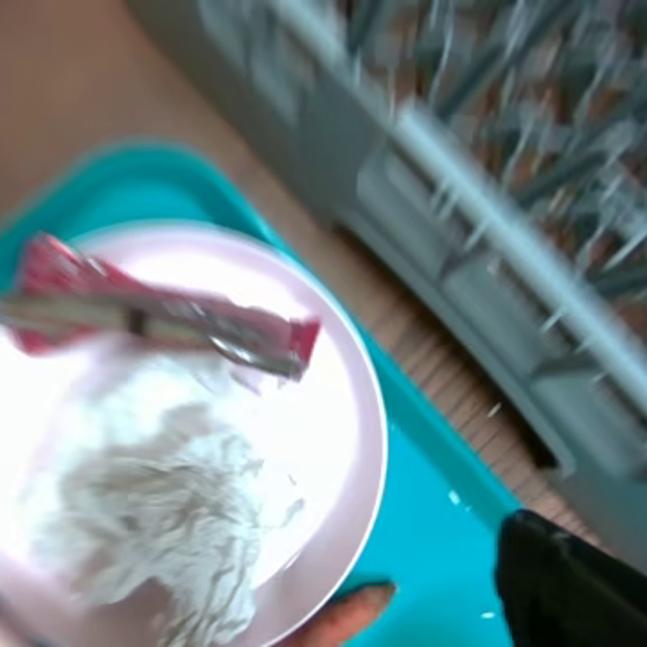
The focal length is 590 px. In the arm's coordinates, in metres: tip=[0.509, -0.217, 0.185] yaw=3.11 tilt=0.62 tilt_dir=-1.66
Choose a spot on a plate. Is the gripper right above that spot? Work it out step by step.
Plate: at (9, 387)
Spot straight below the gripper: (225, 459)
Gap right in the image ≈ -0.096 m
Gap up in the image ≈ 0.031 m
Image right, in the arm's axes = (cos(yaw), sin(yaw)) = (cos(3.11), sin(3.11)) = (-1.000, 0.032)
Image up, in the arm's axes = (-sin(yaw), cos(yaw)) = (-0.032, -1.000)
Move = gap right * image right + gap up * image up = -0.096 * (-1.000, 0.032) + 0.031 * (-0.032, -1.000) = (0.095, -0.034) m
Goal = tip + move = (0.509, -0.217) + (0.095, -0.034) = (0.604, -0.251) m
Distance to move = sqrt(0.095^2 + (-0.034)^2) = 0.101 m
Lined up (within 0.02 m)? 0.101 >= 0.02, so no
